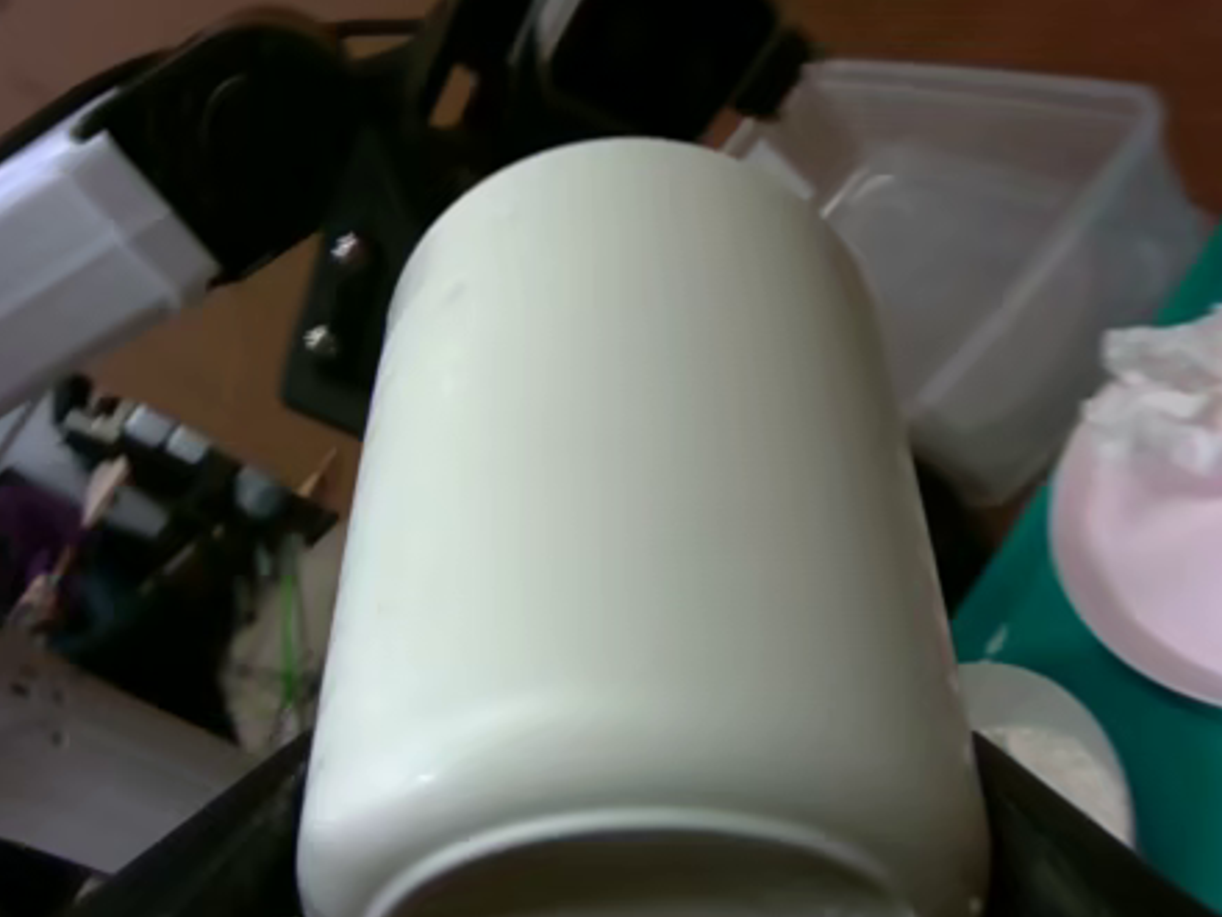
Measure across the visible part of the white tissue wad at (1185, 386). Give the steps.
Physical size ≈ 6.2 cm
Opposite edges: (1180, 471), (1190, 324)
Apparent size = sqrt((1190 - 1180)^2 + (471 - 324)^2) = 147 px
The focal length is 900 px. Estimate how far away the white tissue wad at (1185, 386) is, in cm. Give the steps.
Depth = focal length * physical size / apparent size = 900 * 6.2 / 147 = 38.0 cm
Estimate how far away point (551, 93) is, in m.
0.199
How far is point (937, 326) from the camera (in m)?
0.550
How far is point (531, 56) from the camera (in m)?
0.199
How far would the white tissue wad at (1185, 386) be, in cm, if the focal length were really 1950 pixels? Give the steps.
Depth = focal length * physical size / apparent size = 1950 * 6.2 / 147 = 82.2 cm
